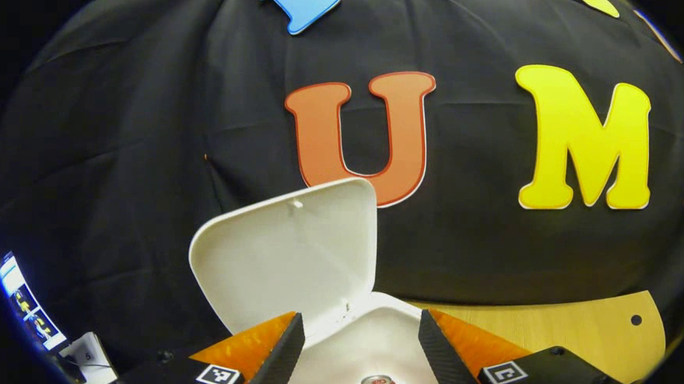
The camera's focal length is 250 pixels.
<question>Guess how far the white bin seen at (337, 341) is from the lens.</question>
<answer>9.6 in</answer>
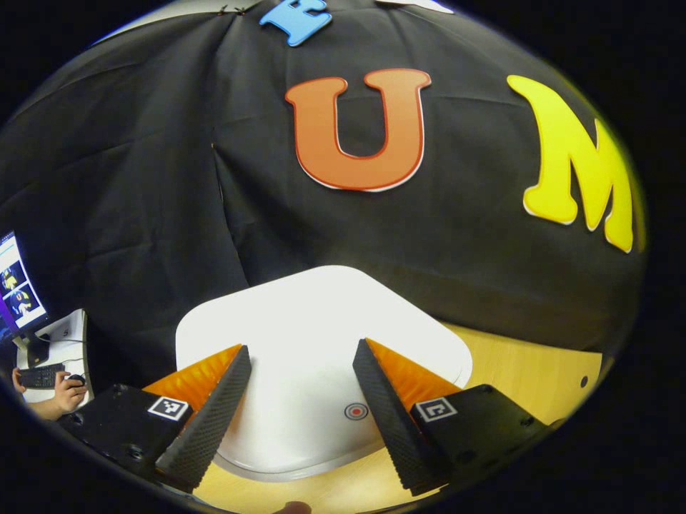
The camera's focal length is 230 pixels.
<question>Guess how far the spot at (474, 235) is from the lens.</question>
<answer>13.9 in</answer>
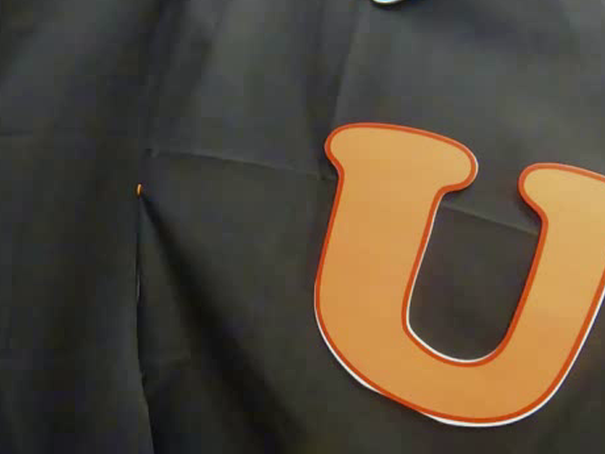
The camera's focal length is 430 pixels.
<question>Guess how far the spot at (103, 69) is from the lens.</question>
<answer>20.7 in</answer>
